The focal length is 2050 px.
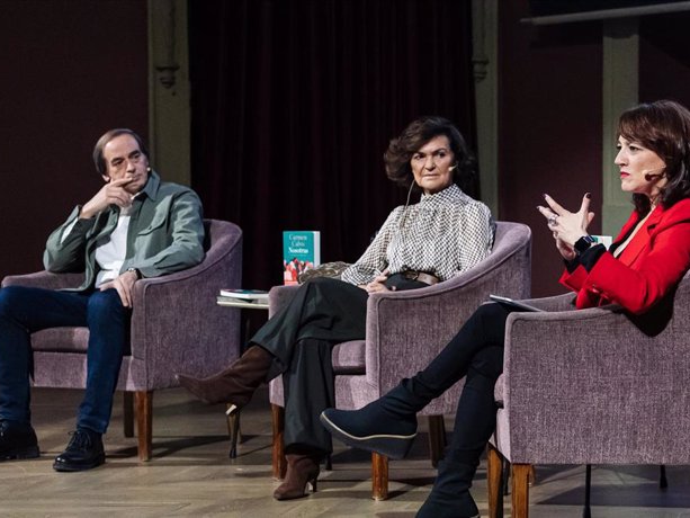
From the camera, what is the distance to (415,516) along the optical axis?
5.19 metres

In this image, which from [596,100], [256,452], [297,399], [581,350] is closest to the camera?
[581,350]

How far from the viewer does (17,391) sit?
6.93m

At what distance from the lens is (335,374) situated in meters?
6.07

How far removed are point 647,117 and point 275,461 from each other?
2126mm

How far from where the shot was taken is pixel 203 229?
7.36 m

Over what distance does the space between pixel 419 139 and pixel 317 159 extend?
336cm

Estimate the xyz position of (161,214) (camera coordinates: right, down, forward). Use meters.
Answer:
(-0.66, -0.16, 7.36)

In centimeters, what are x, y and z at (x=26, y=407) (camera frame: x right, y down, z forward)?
(-108, 50, 697)

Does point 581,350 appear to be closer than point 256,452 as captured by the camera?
Yes

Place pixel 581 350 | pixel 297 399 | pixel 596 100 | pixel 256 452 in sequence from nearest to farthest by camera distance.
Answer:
pixel 581 350 → pixel 297 399 → pixel 256 452 → pixel 596 100

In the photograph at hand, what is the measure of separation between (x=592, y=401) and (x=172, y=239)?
3108 millimetres

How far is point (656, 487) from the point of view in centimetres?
612

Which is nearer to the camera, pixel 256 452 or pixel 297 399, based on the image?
pixel 297 399

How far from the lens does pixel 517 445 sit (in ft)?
14.8

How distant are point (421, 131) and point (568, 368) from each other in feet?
7.73

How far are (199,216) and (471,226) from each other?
1351 millimetres

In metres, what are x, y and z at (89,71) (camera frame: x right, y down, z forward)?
(-1.31, -0.96, 10.53)

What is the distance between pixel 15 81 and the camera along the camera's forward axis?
34.6 ft

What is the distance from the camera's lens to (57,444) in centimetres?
747

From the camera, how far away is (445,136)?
264 inches

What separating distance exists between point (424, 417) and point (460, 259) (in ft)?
6.73

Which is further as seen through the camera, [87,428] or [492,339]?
[87,428]
